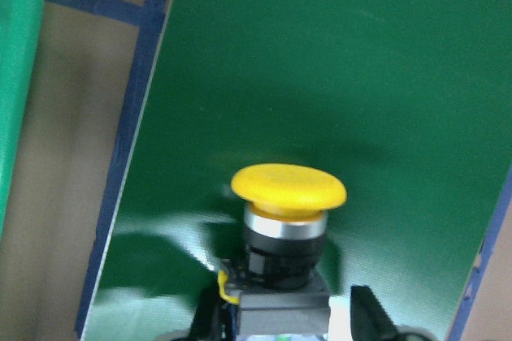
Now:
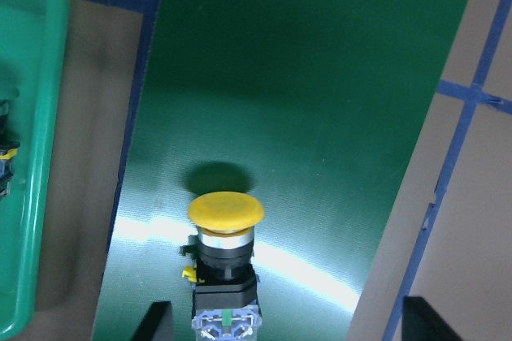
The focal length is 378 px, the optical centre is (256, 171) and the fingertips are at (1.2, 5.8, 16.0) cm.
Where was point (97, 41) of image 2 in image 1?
[76, 57]
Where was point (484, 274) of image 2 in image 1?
out of view
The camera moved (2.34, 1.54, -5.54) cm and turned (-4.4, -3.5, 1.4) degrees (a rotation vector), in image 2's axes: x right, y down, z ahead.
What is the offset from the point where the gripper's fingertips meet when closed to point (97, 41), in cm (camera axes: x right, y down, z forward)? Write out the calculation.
Match in image 1: (76, 57)
Lens distortion: small
With the camera's turn undone = (76, 57) rotated by (4.4, 3.5, -1.4) degrees = (96, 32)
Shift in y = 32 - 41 = -9 px, too small to triangulate
Depth ~ 24.1 cm
Right of the camera = (x - centre x) * depth / focal length = (97 - 256) * 24.1 / 378 = -10.1 cm
Down from the camera = (y - centre y) * depth / focal length = (41 - 171) * 24.1 / 378 = -8.3 cm
Offset = (right, down, depth) - fingertips = (-10.1, -8.3, 24.1) - (1.2, 5.8, 16.0) = (-11.3, -14.1, 8.1) cm
Would closing now pinch that exact spot? no
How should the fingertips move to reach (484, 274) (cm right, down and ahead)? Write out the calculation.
Match in image 1: out of view, so can't triangulate
Depth ~ 32.7 cm
Right of the camera = (x - centre x) * depth / focal length = (484 - 256) * 32.7 / 378 = 19.7 cm
Down from the camera = (y - centre y) * depth / focal length = (274 - 171) * 32.7 / 378 = 8.9 cm
Offset = (right, down, depth) - fingertips = (19.7, 8.9, 32.7) - (1.2, 5.8, 16.0) = (18.5, 3.1, 16.7) cm
Would closing now pinch that exact spot? no
